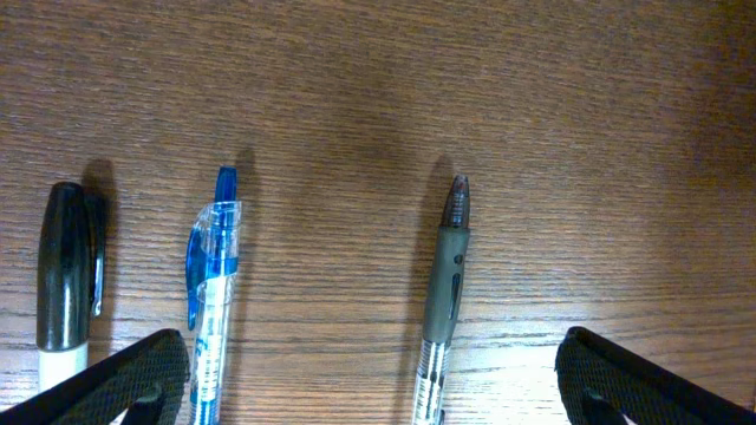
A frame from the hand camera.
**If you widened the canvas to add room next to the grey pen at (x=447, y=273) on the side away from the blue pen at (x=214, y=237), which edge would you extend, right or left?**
right

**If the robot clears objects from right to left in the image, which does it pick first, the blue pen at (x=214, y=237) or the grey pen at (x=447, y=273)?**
the grey pen

